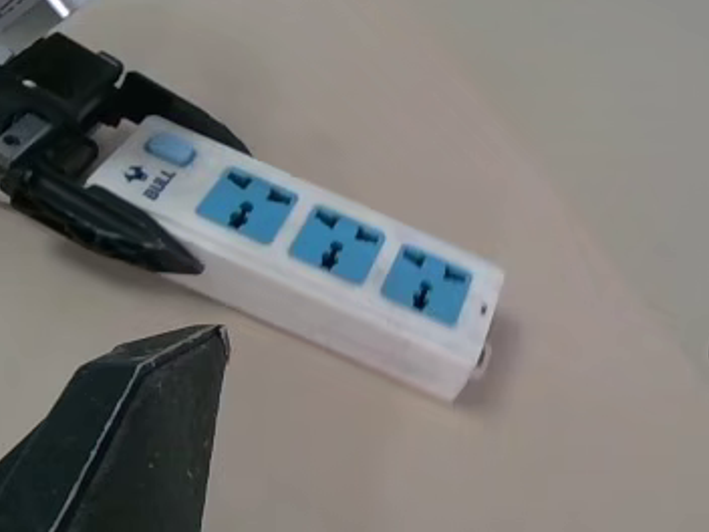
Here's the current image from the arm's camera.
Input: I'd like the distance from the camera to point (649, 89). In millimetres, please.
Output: The camera is 543 millimetres from point (649, 89).
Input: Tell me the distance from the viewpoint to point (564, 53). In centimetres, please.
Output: Estimated at 54.1 centimetres.
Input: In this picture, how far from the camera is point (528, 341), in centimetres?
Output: The depth is 36.2 centimetres.
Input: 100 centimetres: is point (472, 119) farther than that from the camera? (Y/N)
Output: N.
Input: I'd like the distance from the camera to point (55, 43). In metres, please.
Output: Roughly 0.332 metres from the viewpoint.
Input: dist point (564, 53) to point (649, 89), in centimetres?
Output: Close to 6.5 centimetres.
